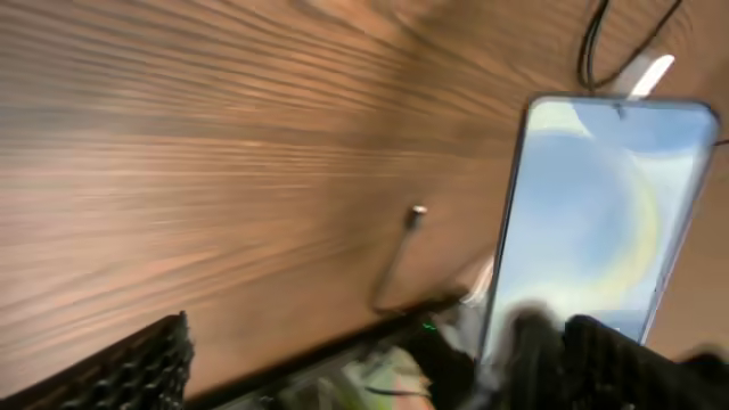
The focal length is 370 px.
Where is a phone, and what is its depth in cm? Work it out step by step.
Position in the image: (613, 153)
Edges: (505, 215), (679, 247)
Apparent size = √((679 - 505)² + (247 - 215)²) = 177 px
Actual size ≈ 7.8 cm
Depth = focal length × actual size / apparent size = 370 × 7.8 / 177 = 16.3 cm
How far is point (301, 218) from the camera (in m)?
0.260
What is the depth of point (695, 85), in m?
0.685
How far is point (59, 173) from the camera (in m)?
0.148
